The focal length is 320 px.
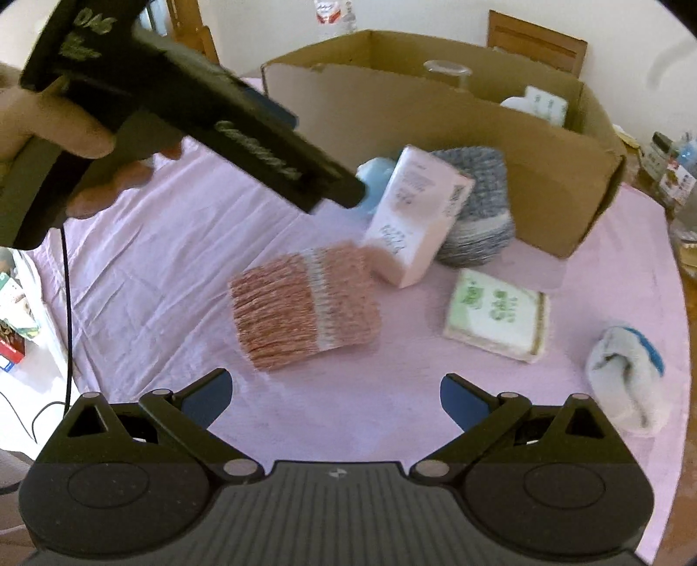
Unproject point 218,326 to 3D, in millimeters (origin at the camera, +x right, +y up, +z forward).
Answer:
(-79, -16, 184)

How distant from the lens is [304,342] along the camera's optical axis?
15.5 cm

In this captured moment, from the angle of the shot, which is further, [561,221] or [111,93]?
[561,221]

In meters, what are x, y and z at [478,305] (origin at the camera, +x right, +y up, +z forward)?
(0.071, -0.003, 0.166)

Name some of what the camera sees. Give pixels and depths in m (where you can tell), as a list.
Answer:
- pink cloth (174, 270): 0.213 m
- green tissue pack (497, 314): 0.163 m
- pink carton (417, 213): 0.156 m
- pink knitted sock (304, 304): 0.157 m
- grey-blue knitted roll (479, 209): 0.161 m
- blue cuff (627, 374)

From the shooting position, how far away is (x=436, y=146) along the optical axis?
0.177 metres

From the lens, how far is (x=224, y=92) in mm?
86

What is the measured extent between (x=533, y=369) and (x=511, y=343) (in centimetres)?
2.0

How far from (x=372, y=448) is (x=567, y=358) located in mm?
120

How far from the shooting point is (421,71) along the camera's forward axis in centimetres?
28.5

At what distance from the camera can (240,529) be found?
0.037 m

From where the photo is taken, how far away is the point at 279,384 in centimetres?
16.0

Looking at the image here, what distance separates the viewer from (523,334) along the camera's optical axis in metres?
0.157

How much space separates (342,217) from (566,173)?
0.156m

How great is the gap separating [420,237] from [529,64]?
0.233 metres

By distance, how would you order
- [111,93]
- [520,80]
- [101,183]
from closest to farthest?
[111,93], [101,183], [520,80]

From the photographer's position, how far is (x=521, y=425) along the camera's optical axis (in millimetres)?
73

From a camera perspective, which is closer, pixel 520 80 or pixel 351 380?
pixel 351 380
